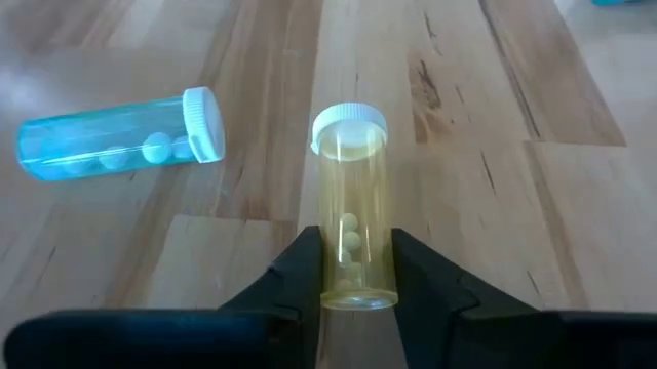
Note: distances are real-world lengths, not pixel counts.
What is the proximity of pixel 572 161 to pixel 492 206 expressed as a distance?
40 mm

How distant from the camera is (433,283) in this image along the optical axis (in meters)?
0.070

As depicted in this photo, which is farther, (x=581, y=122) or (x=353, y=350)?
(x=581, y=122)

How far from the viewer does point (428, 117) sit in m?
0.133

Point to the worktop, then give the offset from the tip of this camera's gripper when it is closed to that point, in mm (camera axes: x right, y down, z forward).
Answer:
(493,236), offset (43, -3, -1)

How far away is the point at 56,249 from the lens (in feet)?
0.344

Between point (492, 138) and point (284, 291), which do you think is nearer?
point (284, 291)

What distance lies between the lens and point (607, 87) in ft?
0.465

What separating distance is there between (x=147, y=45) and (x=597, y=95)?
0.658 ft

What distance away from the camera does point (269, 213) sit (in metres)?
0.111

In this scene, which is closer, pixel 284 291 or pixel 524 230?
pixel 284 291

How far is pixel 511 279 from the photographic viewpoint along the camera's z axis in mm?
101

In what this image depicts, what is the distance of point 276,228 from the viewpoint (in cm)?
10.9

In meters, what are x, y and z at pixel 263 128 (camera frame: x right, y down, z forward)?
(-0.026, -0.023, 0.129)

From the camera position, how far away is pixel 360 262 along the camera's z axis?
0.087 metres

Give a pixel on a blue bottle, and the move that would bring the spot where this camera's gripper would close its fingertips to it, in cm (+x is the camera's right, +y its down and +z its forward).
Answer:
(117, 138), offset (-8.1, -3.5, -0.1)

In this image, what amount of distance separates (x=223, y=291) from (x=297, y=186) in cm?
4.2

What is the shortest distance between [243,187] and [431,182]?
0.066m

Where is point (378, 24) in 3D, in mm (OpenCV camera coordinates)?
(23, -80, 161)
